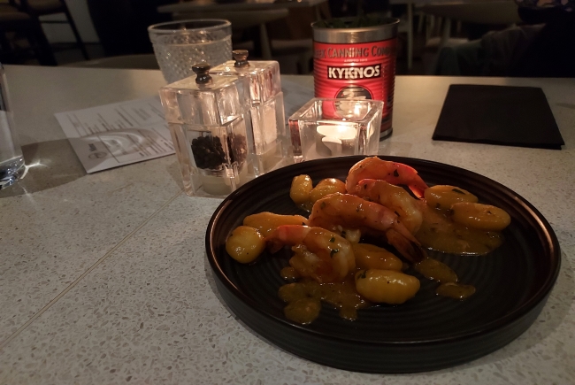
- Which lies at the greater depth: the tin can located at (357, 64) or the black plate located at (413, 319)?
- the tin can
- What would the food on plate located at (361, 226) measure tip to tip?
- 193 millimeters
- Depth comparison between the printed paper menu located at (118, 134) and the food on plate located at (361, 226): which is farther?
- the printed paper menu
